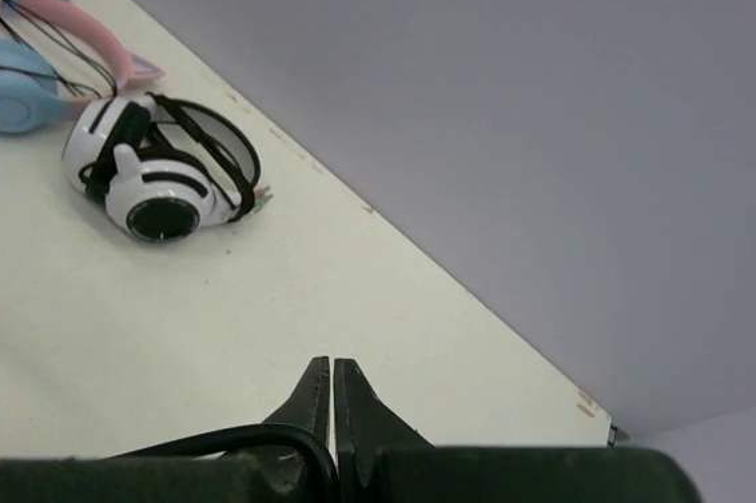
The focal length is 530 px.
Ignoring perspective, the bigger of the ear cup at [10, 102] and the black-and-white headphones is the black-and-white headphones.
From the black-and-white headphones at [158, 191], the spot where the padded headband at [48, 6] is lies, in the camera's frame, 163 millimetres left, 228 millimetres up and 118 millimetres forward.
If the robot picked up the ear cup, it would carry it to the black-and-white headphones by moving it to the right in the frame.
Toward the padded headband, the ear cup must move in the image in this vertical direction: up.
